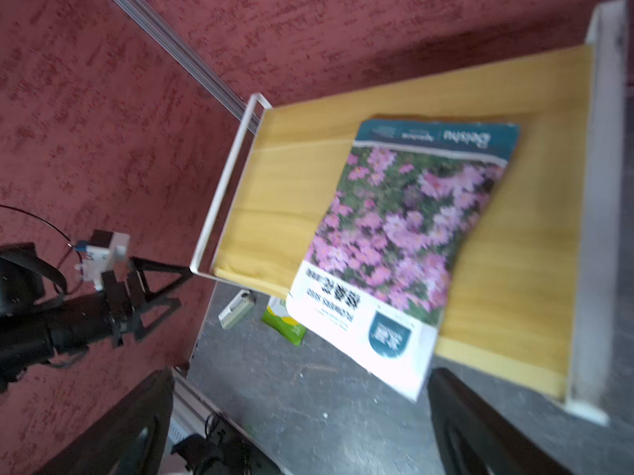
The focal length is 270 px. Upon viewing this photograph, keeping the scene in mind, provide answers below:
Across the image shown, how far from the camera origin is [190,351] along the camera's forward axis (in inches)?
30.82

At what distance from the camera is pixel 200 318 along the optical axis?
2.615 ft

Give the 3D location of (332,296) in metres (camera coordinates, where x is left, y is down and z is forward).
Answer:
(-0.011, 0.041, 0.204)

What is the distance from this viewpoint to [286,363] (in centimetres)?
58.3

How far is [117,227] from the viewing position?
57.8 cm

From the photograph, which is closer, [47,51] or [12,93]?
[12,93]

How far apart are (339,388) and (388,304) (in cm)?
40.0

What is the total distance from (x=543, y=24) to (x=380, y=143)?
0.398 metres

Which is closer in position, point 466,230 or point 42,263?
point 466,230

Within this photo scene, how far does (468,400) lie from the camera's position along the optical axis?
82 millimetres

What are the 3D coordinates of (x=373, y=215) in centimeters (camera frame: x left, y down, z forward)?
(-4.2, -1.6, 20.9)

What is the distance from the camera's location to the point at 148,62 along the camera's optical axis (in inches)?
22.90

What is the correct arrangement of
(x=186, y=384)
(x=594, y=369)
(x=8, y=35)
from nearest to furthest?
(x=594, y=369), (x=8, y=35), (x=186, y=384)

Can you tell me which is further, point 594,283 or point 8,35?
point 8,35

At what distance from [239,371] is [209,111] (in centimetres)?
64.0

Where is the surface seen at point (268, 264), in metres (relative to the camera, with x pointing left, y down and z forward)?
(0.047, 0.023, 0.254)

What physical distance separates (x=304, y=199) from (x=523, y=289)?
17.0 cm

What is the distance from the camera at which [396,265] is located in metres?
0.191

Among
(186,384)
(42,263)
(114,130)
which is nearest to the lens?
(42,263)

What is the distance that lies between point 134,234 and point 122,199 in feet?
0.256

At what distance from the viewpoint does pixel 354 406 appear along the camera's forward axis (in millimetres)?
495

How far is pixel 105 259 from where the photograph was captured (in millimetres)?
350

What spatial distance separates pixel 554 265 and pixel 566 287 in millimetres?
11
